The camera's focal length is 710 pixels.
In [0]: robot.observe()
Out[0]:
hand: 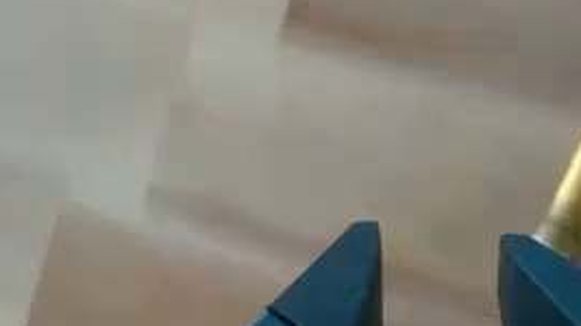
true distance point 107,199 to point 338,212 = 2.3 inches.
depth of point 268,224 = 6.6 inches.
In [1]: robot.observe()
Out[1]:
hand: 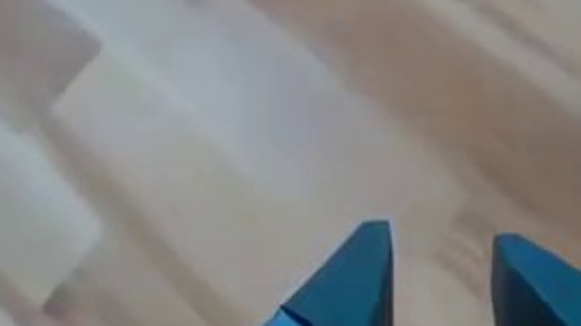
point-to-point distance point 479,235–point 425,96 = 1.9 inches.
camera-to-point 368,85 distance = 9.0 inches.
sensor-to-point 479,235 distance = 8.2 inches.
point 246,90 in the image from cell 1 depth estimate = 9.5 inches.
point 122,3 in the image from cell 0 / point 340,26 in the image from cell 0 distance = 2.3 inches.
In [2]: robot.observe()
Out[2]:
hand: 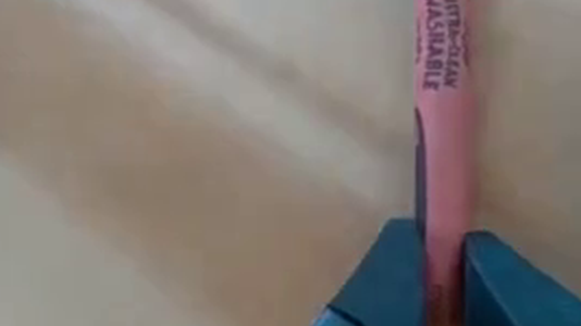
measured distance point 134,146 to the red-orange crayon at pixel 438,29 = 2.6 inches.
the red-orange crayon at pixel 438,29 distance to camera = 4.2 inches.
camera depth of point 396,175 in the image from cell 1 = 8.6 inches.
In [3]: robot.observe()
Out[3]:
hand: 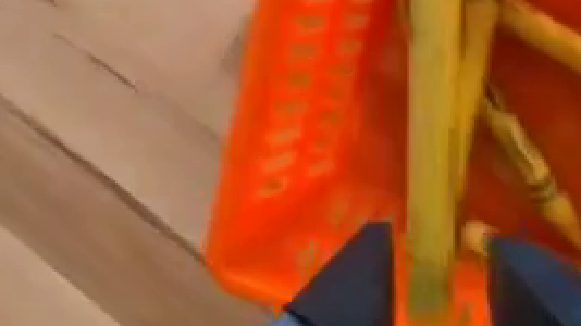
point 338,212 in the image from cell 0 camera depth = 6.4 inches.
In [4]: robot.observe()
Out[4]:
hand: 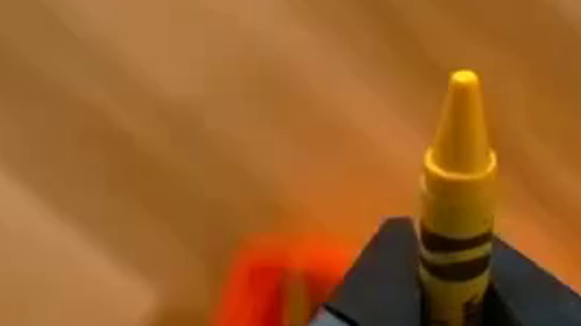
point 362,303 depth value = 3.1 inches.
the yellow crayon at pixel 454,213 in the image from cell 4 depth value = 3.0 inches.
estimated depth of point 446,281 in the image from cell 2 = 4.0 inches.
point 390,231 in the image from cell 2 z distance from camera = 4.0 inches.
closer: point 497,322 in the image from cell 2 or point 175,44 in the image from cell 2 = Point 497,322 in the image from cell 2.
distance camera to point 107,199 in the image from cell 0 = 7.2 inches.
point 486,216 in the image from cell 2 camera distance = 4.3 inches.
